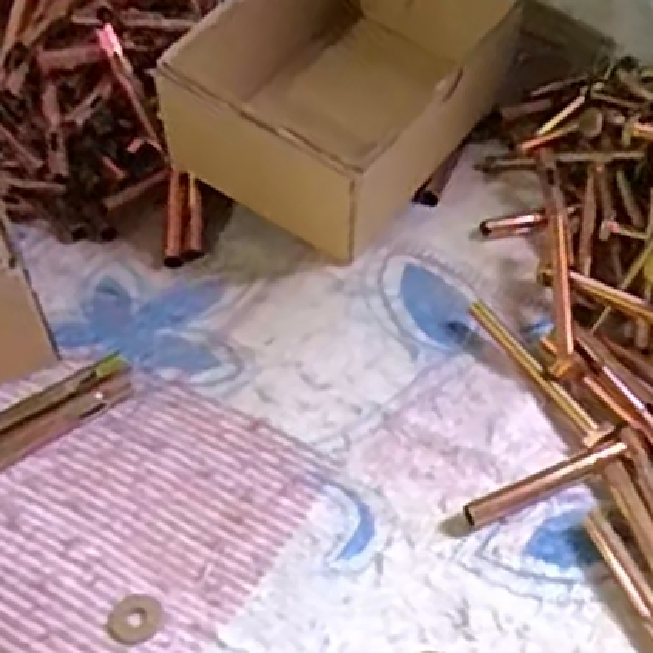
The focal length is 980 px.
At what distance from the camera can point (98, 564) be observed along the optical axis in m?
0.439

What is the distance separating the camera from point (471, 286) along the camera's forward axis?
55.5cm

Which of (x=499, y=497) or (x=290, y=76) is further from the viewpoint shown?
(x=290, y=76)

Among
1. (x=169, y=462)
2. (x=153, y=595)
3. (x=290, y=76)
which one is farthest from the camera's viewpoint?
(x=290, y=76)

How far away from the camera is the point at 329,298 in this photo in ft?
1.790

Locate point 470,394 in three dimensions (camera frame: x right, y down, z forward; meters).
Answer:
(0.074, 0.035, 0.501)

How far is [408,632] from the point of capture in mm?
412

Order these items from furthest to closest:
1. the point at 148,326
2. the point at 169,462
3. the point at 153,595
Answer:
the point at 148,326, the point at 169,462, the point at 153,595

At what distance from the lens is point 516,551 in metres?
0.437

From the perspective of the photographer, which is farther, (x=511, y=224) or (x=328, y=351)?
(x=511, y=224)

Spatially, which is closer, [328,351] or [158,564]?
[158,564]

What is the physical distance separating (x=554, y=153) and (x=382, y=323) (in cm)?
16.4

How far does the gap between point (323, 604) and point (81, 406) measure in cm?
16.0

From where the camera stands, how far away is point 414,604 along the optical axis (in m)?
0.421

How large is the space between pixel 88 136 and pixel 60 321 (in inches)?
5.01

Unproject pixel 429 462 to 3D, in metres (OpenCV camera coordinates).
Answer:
(0.050, 0.066, 0.474)

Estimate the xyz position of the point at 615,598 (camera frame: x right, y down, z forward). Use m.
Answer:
(0.127, 0.120, 0.414)

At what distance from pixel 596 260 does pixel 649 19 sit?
0.249 m

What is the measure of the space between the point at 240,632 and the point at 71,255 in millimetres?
270

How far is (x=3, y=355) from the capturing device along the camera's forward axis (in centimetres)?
51.1

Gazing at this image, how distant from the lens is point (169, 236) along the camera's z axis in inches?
23.03

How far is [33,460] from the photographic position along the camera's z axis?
0.482 m

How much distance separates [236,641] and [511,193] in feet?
1.102
